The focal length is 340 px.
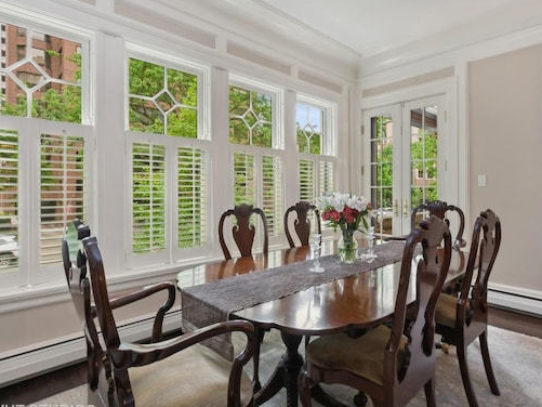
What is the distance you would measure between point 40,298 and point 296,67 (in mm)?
3350

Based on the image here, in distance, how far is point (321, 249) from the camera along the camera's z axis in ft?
8.65

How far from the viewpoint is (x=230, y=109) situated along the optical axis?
11.4ft

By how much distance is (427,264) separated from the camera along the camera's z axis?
4.14ft

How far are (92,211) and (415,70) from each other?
385 centimetres

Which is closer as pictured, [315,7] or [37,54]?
[37,54]

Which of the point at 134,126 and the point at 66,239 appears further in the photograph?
the point at 134,126

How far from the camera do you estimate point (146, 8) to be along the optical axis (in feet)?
9.18

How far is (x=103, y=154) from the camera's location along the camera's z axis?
2.61 meters

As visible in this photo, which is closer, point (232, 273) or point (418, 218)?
point (232, 273)

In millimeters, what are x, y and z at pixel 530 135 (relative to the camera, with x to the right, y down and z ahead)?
(2577, -670, 3195)

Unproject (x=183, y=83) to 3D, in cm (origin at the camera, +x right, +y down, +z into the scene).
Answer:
(-80, -110, 313)

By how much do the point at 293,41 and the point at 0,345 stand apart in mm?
3773

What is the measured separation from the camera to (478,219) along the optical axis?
1.67 metres

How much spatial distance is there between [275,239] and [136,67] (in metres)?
2.15

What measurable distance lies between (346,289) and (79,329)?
203cm

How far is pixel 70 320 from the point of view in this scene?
2.48m

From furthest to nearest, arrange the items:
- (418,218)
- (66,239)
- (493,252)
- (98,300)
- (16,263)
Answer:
1. (418,218)
2. (16,263)
3. (493,252)
4. (66,239)
5. (98,300)

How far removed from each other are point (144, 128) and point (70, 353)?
5.85 ft

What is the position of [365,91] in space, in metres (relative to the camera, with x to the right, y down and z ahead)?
(1.33, -1.58, 4.66)

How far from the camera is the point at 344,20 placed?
138 inches

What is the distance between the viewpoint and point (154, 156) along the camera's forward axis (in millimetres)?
2874

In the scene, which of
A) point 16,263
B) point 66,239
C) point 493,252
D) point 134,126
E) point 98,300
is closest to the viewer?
point 98,300
